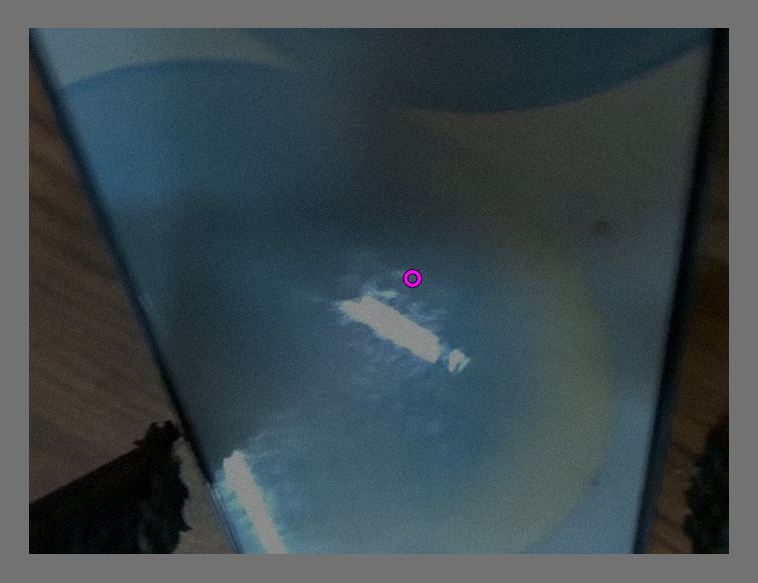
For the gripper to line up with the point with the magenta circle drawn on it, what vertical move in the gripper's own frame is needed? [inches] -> Approximately 1.6 inches up.
